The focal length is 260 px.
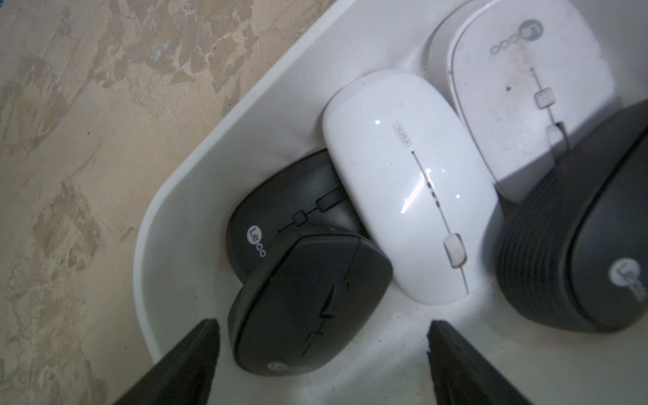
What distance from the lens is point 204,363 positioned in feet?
0.286

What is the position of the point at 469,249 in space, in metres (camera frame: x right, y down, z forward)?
(0.061, 0.018, 0.108)

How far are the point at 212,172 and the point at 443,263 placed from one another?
108 millimetres

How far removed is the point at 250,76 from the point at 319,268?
135mm

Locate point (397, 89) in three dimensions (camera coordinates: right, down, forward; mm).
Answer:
(33, -49, 114)

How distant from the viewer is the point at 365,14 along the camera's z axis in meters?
0.096

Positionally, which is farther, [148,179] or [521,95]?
[148,179]

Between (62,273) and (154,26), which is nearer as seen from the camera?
(154,26)

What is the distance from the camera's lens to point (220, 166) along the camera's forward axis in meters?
0.117

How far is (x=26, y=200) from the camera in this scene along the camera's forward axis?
0.243 m

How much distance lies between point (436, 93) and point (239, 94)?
128mm

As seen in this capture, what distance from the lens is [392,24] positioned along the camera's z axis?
4.20 inches

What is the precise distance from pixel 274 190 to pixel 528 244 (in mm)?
114

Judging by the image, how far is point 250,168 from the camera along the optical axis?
129mm

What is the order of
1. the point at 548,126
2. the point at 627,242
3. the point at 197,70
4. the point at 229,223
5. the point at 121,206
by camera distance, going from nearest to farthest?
the point at 627,242
the point at 548,126
the point at 229,223
the point at 197,70
the point at 121,206

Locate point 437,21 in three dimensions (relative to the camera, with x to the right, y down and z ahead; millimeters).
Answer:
(55, -81, 117)

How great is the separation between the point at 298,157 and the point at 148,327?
0.323 ft

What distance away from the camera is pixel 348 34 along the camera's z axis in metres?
0.100

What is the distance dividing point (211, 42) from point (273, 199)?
0.419 feet

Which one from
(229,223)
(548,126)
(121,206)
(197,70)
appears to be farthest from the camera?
(121,206)

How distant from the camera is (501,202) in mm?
112

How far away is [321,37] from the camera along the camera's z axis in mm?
94
